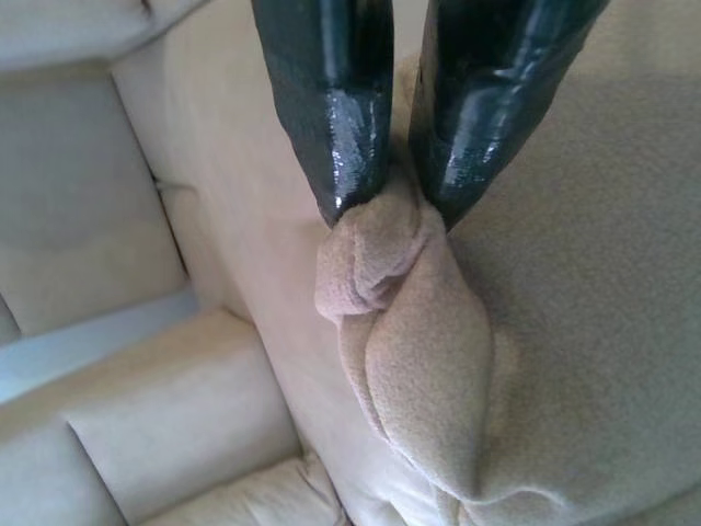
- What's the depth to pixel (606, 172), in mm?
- approximately 99 millimetres
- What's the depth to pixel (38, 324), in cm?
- approximately 103.1 centimetres
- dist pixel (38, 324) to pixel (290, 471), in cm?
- approximately 69.4 centimetres
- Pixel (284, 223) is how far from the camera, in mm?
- approximately 623 millimetres
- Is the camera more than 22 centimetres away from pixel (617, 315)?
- nope
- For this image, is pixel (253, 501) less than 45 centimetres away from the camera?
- nope
